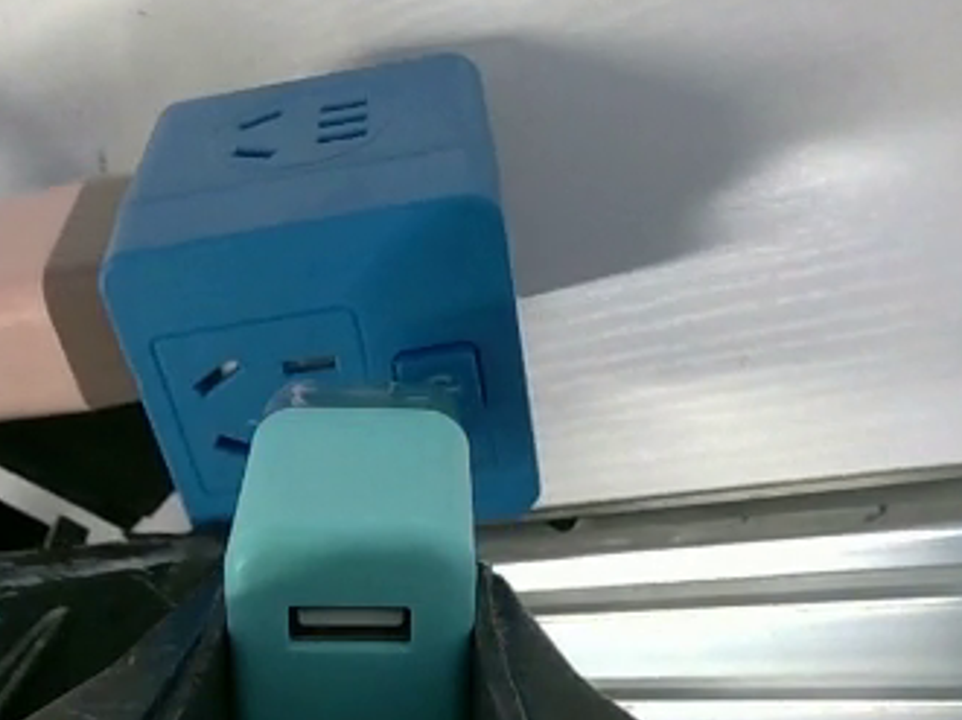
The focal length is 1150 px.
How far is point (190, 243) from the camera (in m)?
0.159
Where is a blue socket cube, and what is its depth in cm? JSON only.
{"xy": [319, 278], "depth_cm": 15.9}
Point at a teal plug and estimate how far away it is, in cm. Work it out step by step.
Location: (351, 657)
Edges: (228, 620), (473, 620)
Size in the image = 473 − 228 = 245 px
Actual size ≈ 2.6 cm
Distance = focal length × actual size ÷ size in the image = 1150 × 2.6 ÷ 245 = 12.2 cm
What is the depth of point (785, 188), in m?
0.204
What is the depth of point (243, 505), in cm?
12.6
